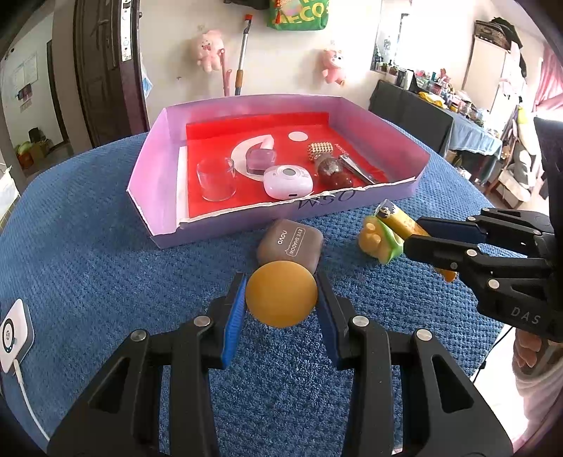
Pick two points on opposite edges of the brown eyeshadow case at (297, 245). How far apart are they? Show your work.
Physical span ~ 4.6 cm
Edges: (262, 240), (321, 250)
Span in the image = sqrt((321 - 262)**2 + (250 - 240)**2) = 60 px
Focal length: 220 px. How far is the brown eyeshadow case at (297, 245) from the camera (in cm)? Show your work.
Distance = focal length * physical span / span in the image = 220 * 4.6 / 60 = 16.9 cm
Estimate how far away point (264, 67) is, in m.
0.958
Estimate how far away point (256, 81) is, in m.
1.011
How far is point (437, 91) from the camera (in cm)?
106.4
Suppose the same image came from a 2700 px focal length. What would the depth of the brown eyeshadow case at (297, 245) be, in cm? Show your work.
Distance = focal length * physical span / span in the image = 2700 * 4.6 / 60 = 207.0 cm
